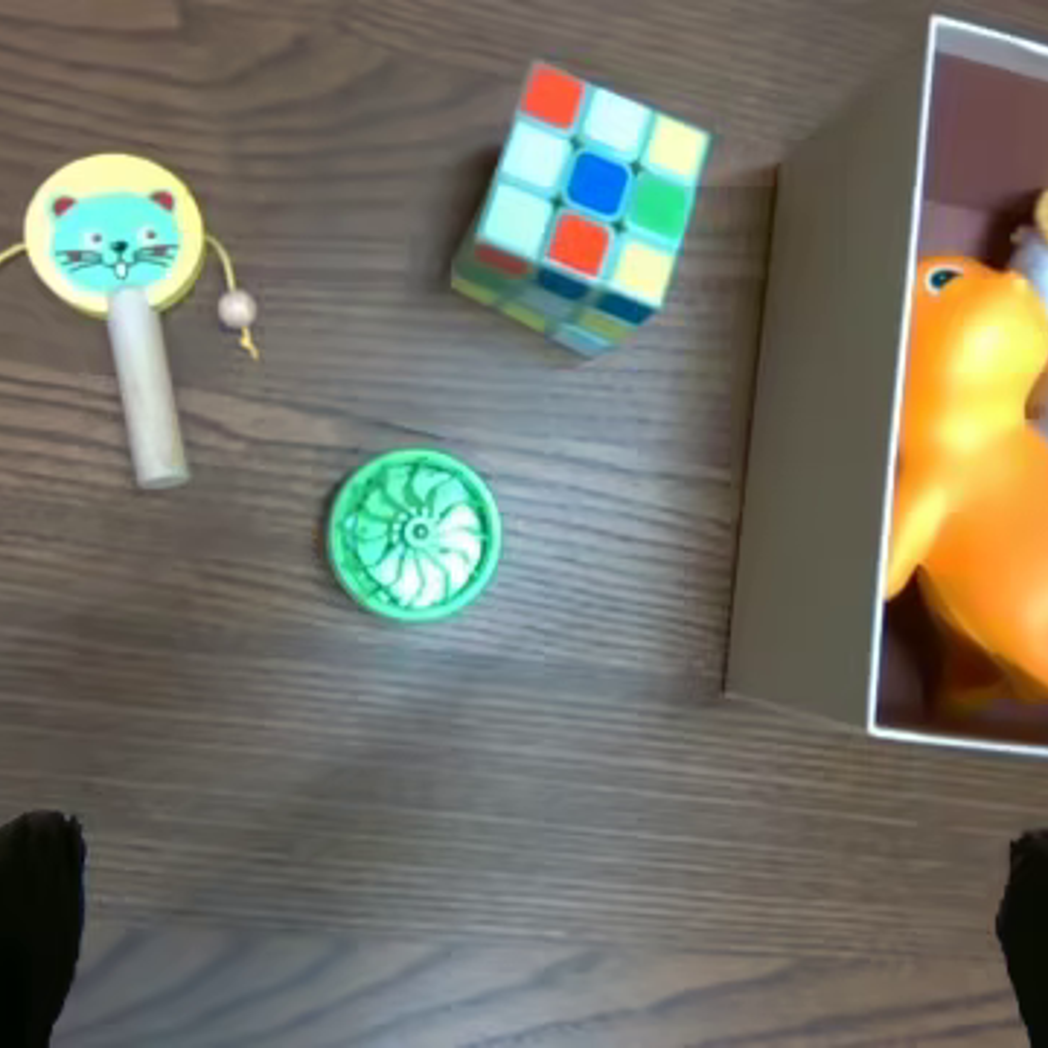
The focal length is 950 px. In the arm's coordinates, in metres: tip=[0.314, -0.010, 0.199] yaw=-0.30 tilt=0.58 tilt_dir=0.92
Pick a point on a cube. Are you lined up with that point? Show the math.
Cube: pixel (566, 257)
Spot straight below the gripper: (398, 686)
Error right in the picture ~ 0.039 m
Error up in the picture ~ 0.122 m
Picture right, in the arm's axes = (cos(yaw), sin(yaw)) = (cos(-0.30), sin(-0.30)) = (0.955, -0.296)
Picture up, in the arm's axes = (-sin(yaw), cos(yaw)) = (0.296, 0.955)
Move = error right * picture right + error up * picture up = 0.039 * (0.955, -0.296) + 0.122 * (0.296, 0.955) = (0.073, 0.105) m
New position = tip + move = (0.314, -0.010) + (0.073, 0.105) = (0.387, 0.095) m
Distance to move = sqrt(0.073**2 + 0.105**2) = 0.128 m
Lined up (within 0.02 m)? 0.128 >= 0.02, so no
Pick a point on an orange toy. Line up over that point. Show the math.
Orange toy: pixel (1014, 537)
Spot straight below the gripper: (398, 686)
Error right in the picture ~ 0.175 m
Error up in the picture ~ 0.048 m
Picture right, in the arm's axes = (cos(yaw), sin(yaw)) = (cos(-0.30), sin(-0.30)) = (0.955, -0.296)
Picture up, in the arm's axes = (-sin(yaw), cos(yaw)) = (0.296, 0.955)
Move = error right * picture right + error up * picture up = 0.175 * (0.955, -0.296) + 0.048 * (0.296, 0.955) = (0.181, -0.006) m
New position = tip + move = (0.314, -0.010) + (0.181, -0.006) = (0.495, -0.016) m
Distance to move = sqrt(0.181**2 + (-0.006)**2) = 0.181 m
Lined up before the move (within 0.02 m)? 0.181 >= 0.02, so no
